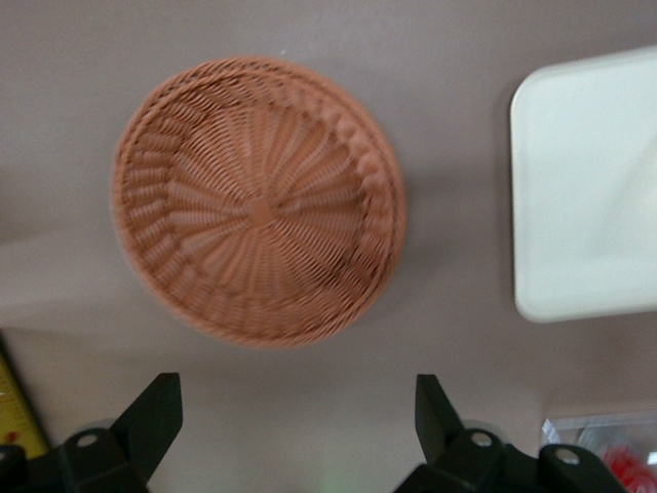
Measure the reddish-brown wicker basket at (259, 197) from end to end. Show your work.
True size: about 28.5 cm
Endpoints: (143, 104), (375, 297)
Size in the image = sqrt((375 - 143)^2 + (297 - 104)^2) = 302 px
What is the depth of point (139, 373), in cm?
53.3
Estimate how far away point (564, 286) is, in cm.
44.8
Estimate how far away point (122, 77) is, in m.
0.408
